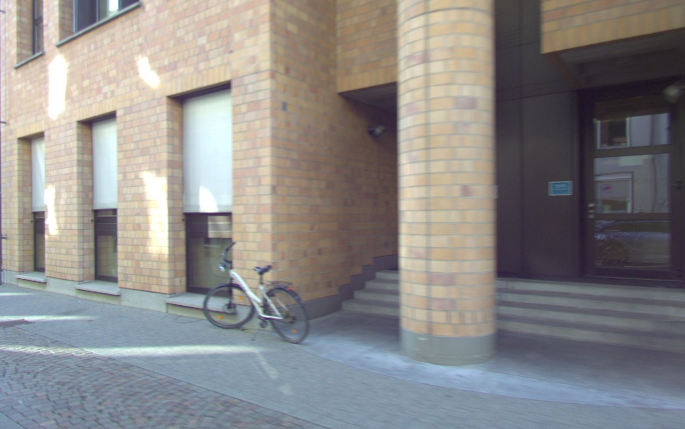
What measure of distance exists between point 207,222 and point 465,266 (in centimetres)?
427

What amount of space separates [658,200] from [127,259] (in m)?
10.5

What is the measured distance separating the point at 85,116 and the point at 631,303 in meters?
9.38

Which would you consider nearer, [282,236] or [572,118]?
[282,236]

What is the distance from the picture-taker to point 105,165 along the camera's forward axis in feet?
30.6

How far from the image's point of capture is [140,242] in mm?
8114

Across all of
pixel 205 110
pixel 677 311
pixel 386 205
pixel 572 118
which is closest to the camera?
pixel 677 311

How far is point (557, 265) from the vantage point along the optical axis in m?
8.32

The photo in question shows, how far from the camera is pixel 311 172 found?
730 cm

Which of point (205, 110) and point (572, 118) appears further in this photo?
point (572, 118)

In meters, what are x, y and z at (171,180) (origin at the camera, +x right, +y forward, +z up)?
(-2.79, 7.82, 0.53)

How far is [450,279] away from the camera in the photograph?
5.13 metres

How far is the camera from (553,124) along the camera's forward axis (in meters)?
8.34

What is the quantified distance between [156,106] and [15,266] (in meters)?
6.49

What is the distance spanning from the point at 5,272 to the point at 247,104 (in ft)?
29.4

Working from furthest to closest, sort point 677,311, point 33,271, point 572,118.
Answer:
point 33,271 → point 572,118 → point 677,311

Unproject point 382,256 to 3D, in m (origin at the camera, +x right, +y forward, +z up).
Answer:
(0.71, 9.13, -0.74)

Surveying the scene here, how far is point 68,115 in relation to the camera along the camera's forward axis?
9541mm

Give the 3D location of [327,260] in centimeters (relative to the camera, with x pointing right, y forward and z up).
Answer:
(-25, 762, -68)

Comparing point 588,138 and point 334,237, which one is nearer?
point 334,237

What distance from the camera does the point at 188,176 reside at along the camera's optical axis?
7.89 metres

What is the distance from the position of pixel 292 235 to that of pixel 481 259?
8.91 feet

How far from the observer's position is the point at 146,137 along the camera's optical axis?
26.2 ft
